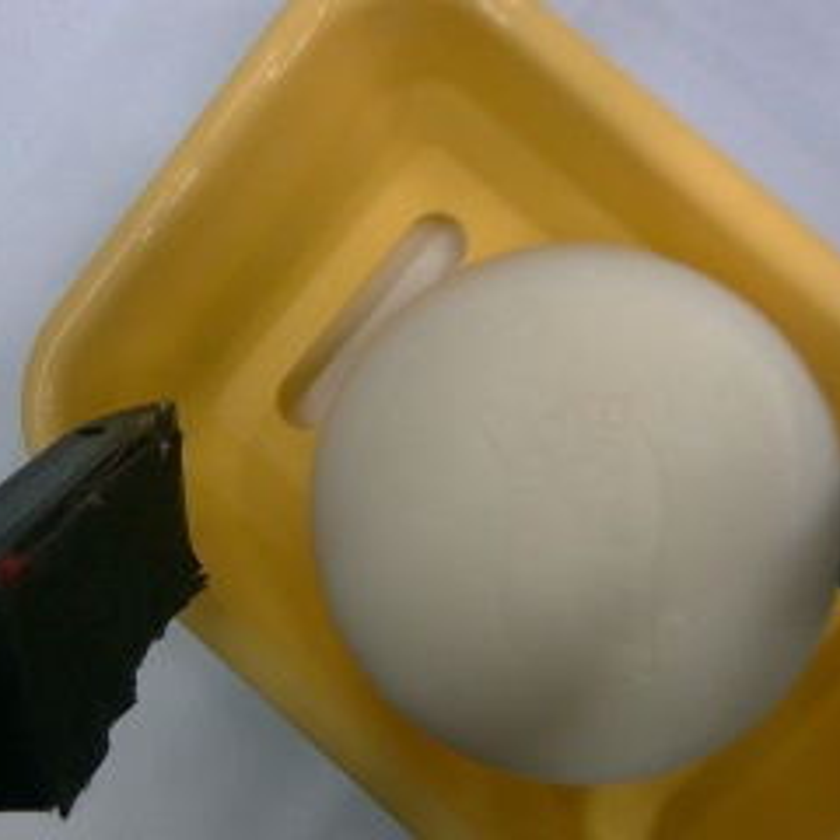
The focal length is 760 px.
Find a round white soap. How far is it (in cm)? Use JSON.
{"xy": [575, 509], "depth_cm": 8.4}
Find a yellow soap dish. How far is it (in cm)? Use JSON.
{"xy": [173, 295], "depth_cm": 11.3}
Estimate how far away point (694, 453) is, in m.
0.083
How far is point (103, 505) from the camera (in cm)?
7.5
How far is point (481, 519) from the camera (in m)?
0.085
